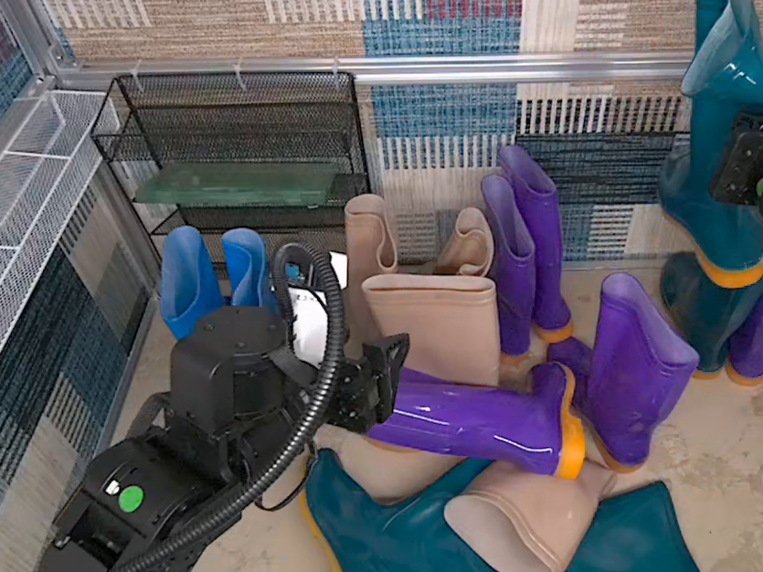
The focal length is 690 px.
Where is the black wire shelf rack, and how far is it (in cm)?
(280, 156), 109.5 cm
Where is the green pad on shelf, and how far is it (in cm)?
(186, 183), 100.0 cm
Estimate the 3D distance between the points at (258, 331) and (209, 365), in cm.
4.5
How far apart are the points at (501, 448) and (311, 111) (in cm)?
59.2
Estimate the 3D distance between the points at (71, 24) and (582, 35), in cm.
68.1
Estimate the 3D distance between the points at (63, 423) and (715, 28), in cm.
95.9
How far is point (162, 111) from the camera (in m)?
1.02
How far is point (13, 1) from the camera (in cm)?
85.7
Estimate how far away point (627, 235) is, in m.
1.23
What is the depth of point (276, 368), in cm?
43.7
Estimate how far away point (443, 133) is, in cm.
107.4
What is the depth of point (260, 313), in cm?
46.0
